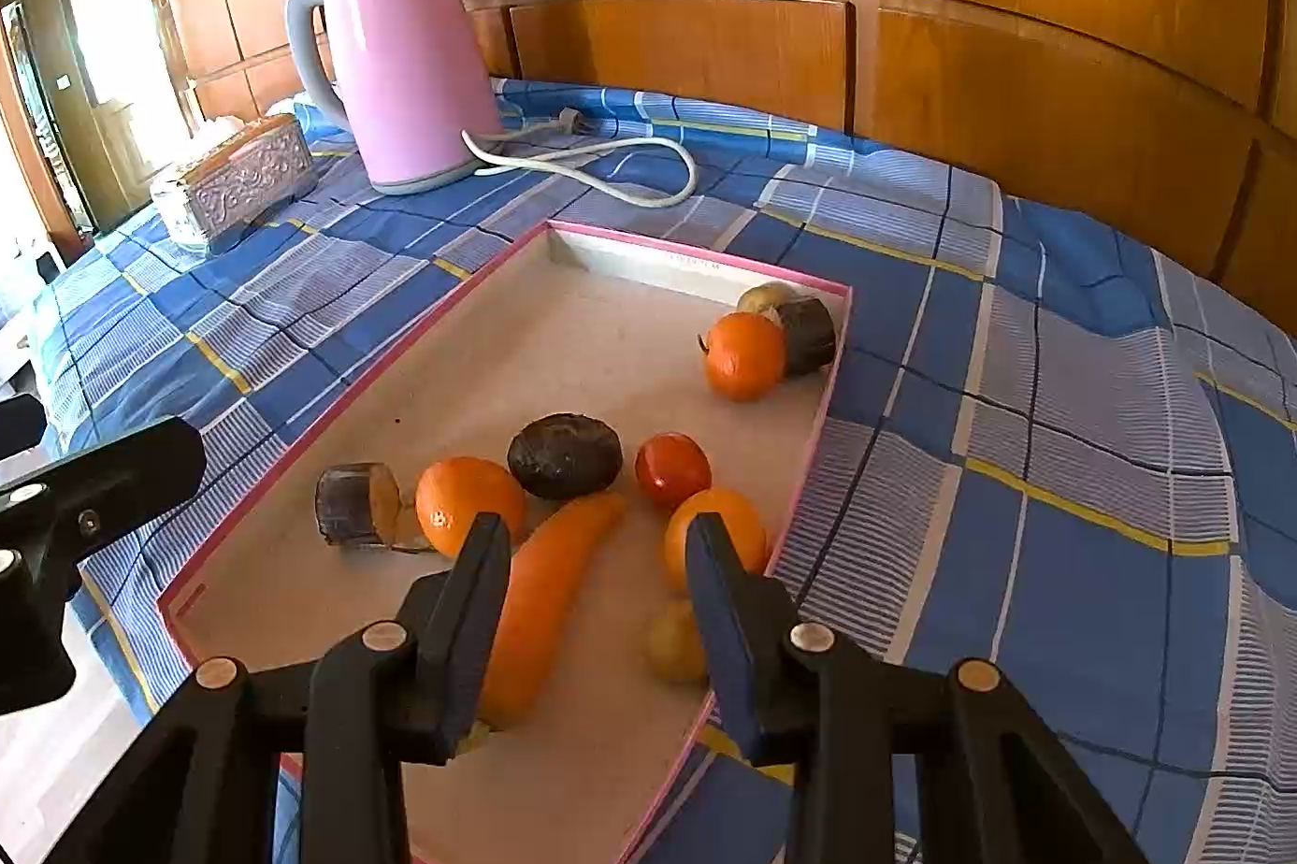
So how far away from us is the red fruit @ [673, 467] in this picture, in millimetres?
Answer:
The camera is 204 millimetres from the red fruit @ [673, 467].
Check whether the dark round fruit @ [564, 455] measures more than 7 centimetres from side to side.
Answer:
no
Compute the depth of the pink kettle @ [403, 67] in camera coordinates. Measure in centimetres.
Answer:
I'd say 42.5 centimetres.
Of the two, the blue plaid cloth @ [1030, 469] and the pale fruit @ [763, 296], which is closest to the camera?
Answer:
Looks like the blue plaid cloth.
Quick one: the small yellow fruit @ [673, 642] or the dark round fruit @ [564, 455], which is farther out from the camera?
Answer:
The dark round fruit is deeper.
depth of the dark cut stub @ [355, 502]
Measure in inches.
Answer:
That's 7.7 inches.
